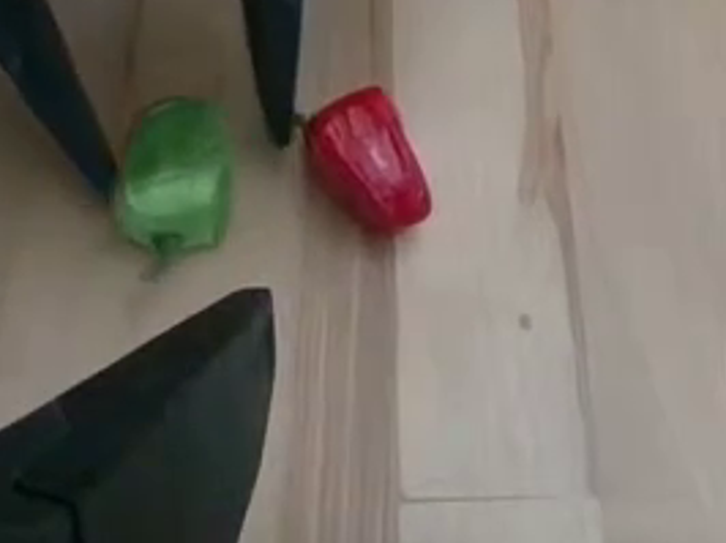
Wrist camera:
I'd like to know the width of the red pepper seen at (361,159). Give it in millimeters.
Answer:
The estimated width of the red pepper seen at (361,159) is 23 mm.
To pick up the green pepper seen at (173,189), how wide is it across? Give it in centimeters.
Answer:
Measured across, the green pepper seen at (173,189) comes to 2.6 cm.
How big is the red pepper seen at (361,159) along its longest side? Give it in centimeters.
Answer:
Measured along its longest side, the red pepper seen at (361,159) is about 3.6 cm.
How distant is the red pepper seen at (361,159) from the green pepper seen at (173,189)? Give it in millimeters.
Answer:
The Euclidean distance from the green pepper seen at (173,189) to the red pepper seen at (361,159) measures 46 mm.
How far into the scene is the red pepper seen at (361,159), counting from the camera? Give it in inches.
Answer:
The distance from the camera to the red pepper seen at (361,159) is 8.5 in.
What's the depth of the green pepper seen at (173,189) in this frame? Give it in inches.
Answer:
Along the camera's viewing axis, the green pepper seen at (173,189) is 8.3 in out.
